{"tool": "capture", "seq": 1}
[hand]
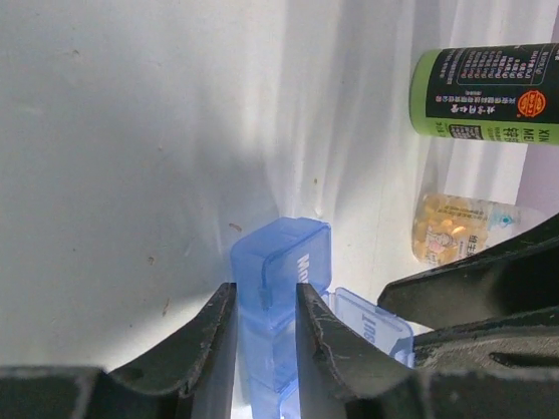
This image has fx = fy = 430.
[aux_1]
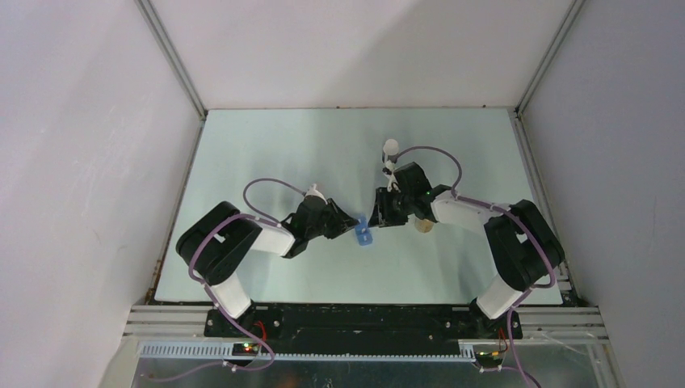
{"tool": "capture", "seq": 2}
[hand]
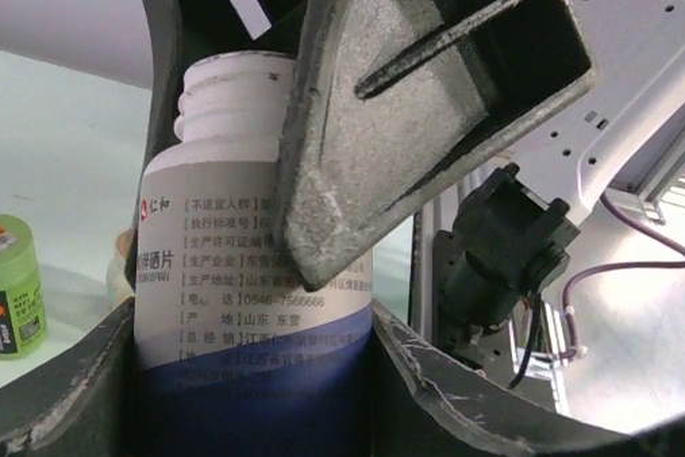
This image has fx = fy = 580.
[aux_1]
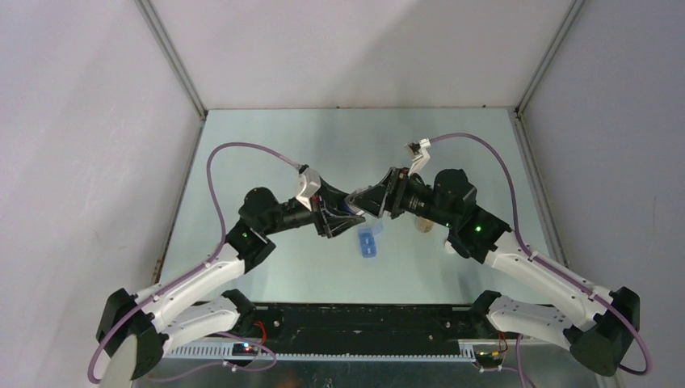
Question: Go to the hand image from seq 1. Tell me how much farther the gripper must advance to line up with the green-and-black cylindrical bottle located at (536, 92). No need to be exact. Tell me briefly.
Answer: Estimated 10 centimetres.

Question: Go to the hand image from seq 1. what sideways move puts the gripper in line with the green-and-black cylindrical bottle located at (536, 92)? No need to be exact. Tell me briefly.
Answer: Something like 13 centimetres to the right.

